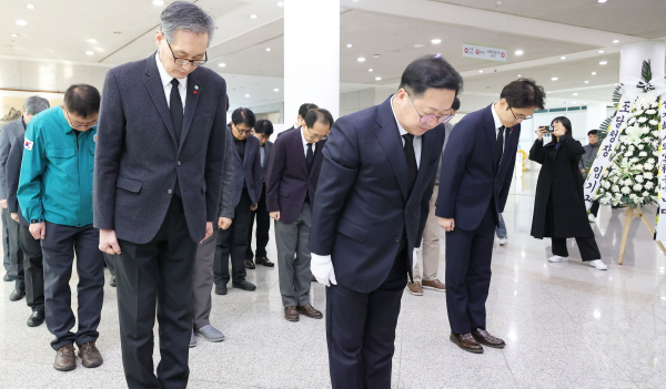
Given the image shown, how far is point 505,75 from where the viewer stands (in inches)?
636

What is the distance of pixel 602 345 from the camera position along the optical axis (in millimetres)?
3062

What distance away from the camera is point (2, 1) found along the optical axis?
819 cm

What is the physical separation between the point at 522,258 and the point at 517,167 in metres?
19.5

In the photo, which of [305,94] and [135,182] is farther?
[305,94]

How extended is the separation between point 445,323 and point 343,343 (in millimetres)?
1843

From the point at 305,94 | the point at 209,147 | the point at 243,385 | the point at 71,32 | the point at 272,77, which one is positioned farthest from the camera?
the point at 272,77

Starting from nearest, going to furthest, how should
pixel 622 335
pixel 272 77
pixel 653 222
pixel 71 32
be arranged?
pixel 622 335 < pixel 653 222 < pixel 71 32 < pixel 272 77

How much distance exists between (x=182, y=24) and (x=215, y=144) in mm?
561

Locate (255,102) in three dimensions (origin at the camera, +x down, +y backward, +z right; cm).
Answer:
(-456, -2200, -382)

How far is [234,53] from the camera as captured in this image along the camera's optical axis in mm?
12344

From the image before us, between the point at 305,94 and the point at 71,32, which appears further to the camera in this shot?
the point at 71,32

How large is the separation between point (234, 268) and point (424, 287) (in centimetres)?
188

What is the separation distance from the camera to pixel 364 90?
773 inches

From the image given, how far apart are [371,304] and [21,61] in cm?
1542

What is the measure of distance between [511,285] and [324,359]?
2518 millimetres

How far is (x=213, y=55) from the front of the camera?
12.7 metres

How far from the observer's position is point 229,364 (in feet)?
8.82

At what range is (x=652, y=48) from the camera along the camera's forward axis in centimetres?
1063

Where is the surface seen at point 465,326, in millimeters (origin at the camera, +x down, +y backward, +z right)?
(888, -2984, 891)

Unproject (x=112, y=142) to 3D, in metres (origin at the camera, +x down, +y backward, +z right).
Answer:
(-0.21, -1.76, -0.87)

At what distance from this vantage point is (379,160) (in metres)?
1.67

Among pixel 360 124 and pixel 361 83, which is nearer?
pixel 360 124
